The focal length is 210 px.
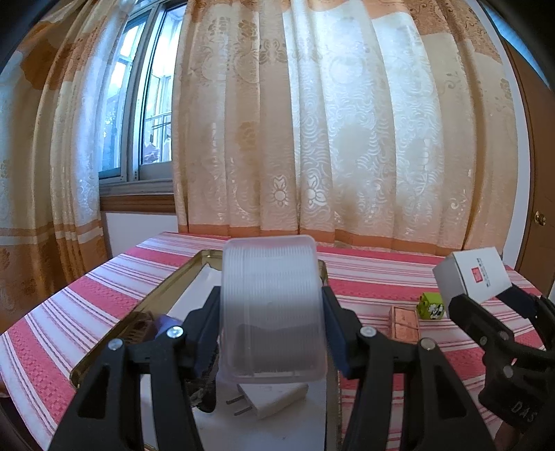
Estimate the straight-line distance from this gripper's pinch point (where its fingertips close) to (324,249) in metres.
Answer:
0.384

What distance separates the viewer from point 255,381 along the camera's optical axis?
86 millimetres

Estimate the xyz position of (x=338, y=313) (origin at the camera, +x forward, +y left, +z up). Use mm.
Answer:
(90, -30, -35)

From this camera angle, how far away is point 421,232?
1.508 ft

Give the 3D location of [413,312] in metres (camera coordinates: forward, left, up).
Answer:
(0.233, -0.196, -0.104)

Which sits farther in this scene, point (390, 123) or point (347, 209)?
point (347, 209)

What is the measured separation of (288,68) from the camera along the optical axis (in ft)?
1.229

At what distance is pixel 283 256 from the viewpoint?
114 millimetres

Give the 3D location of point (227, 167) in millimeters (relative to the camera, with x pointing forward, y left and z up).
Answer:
(477, 105, 168)

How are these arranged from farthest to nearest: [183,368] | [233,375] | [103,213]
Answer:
[103,213]
[233,375]
[183,368]

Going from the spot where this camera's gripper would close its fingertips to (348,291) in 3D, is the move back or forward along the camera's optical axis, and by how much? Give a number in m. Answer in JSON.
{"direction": "forward", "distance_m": 0.194}

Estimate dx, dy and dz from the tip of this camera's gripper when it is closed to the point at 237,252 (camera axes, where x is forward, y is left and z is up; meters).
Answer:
(-0.016, 0.019, 0.027)

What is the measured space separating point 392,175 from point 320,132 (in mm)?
191

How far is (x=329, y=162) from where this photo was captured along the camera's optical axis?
17.39 inches

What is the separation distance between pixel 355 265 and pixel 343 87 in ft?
1.396

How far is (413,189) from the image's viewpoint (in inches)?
16.96

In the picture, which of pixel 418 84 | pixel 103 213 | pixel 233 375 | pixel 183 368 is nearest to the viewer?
pixel 183 368

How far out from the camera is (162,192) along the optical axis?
62.1cm

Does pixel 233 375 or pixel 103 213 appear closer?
pixel 233 375

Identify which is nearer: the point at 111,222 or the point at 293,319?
the point at 293,319

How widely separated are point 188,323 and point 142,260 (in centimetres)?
38.7

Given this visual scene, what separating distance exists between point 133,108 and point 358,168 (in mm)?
846

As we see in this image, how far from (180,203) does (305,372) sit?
1.819 ft

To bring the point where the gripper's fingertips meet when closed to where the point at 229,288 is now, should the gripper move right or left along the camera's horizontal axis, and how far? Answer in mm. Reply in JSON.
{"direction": "left", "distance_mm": 21}

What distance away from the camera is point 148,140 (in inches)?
27.25

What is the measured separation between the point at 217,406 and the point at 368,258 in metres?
0.425

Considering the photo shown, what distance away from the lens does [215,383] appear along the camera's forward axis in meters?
0.152
